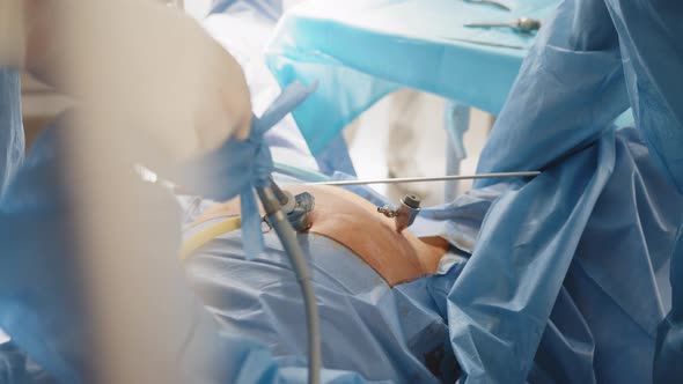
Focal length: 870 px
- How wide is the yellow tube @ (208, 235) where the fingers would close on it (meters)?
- Approximately 0.016 meters.
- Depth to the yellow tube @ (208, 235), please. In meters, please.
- About 1.055 meters.
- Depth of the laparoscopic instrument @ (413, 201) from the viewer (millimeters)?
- Somewhere near 1159 millimeters.
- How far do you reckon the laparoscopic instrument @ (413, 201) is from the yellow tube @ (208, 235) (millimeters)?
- 280 millimeters
